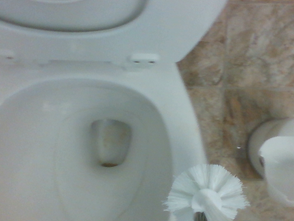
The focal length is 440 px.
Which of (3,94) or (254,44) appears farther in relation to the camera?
(254,44)

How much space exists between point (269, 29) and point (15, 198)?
674 mm

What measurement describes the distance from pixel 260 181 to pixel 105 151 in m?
0.351

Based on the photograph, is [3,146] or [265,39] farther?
[265,39]

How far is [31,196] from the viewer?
69.5 centimetres

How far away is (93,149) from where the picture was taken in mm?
833

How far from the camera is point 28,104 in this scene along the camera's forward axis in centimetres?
62.3

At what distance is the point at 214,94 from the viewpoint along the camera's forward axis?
992mm

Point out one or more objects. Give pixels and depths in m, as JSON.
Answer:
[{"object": "small white brush holder", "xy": [286, 161], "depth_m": 0.870}]

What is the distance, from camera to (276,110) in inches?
38.36

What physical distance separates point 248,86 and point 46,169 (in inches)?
19.59

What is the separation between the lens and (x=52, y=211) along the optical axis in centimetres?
72.2

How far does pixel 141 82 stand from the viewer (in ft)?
1.940

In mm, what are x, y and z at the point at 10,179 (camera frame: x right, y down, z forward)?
(-204, 103, 657)

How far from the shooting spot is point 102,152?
85.1 cm

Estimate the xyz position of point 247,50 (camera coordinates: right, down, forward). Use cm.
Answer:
(23.1, -13.6, 100.6)

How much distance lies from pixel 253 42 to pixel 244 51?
30 mm
